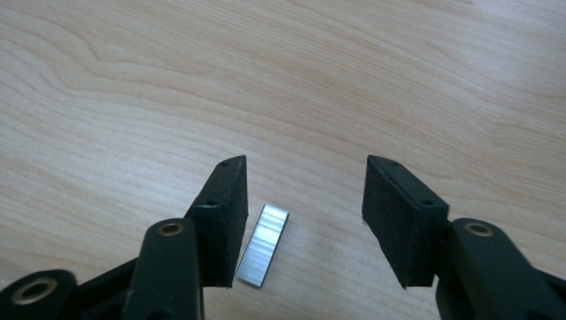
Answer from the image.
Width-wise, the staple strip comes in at 1.2 centimetres.
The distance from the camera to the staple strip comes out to 13.0 centimetres.
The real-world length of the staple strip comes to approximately 3.5 centimetres.
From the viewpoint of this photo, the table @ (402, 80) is 18.4 centimetres away.
